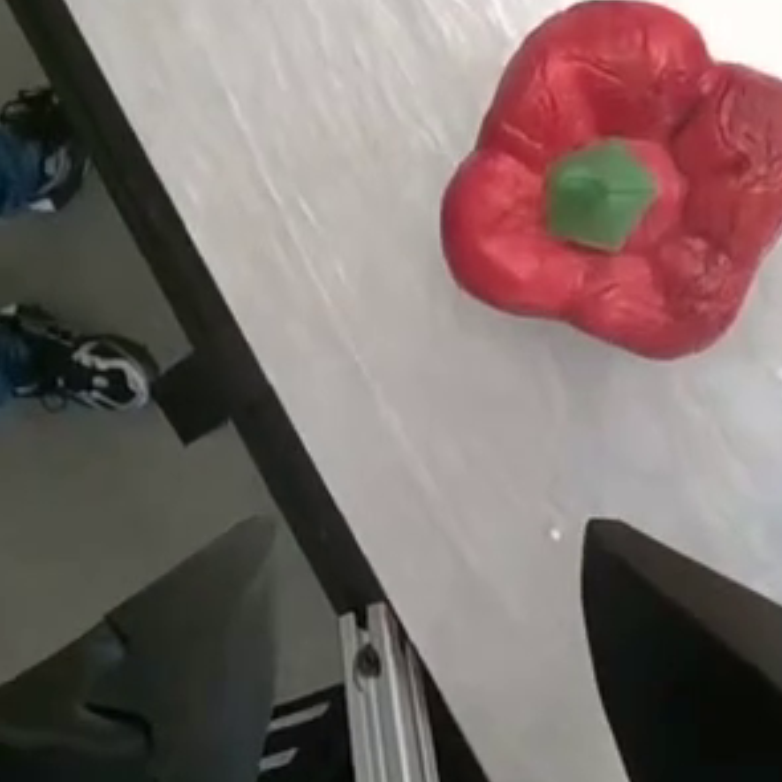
Prompt: Judging by the image, how wide do you think the red chili is, in mm? Tell me briefly.
Response: Somewhere near 60 millimetres.

Prompt: What's the distance to the red chili from the camera position, in mm? Tell me briefly.
Response: Approximately 162 millimetres.

